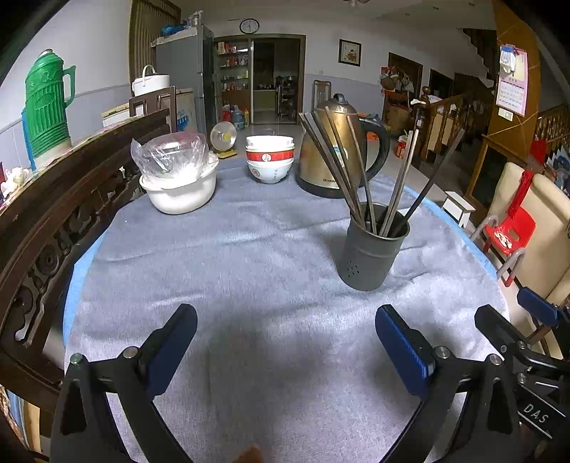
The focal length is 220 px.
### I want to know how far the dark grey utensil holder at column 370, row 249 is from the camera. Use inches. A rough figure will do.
10 in

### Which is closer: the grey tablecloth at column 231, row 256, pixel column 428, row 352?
Pixel column 428, row 352

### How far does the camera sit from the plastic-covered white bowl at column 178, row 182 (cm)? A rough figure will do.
36 cm

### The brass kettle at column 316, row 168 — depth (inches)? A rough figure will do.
18 in

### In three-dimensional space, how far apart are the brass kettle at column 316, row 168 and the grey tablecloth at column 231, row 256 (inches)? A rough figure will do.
10 in

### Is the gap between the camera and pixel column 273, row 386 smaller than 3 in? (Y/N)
N

